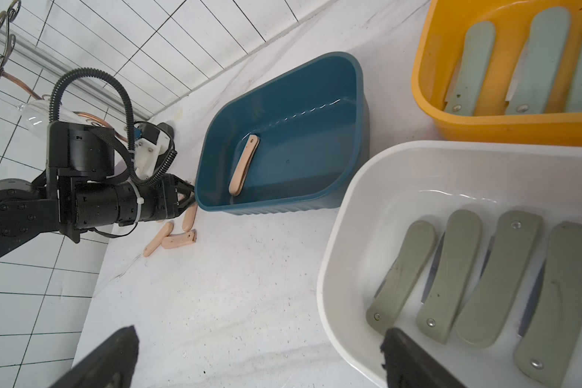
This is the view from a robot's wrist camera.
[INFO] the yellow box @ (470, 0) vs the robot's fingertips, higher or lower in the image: Higher.
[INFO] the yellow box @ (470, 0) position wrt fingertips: Right by 19.4 centimeters / up by 13.9 centimeters / forward by 22.1 centimeters.
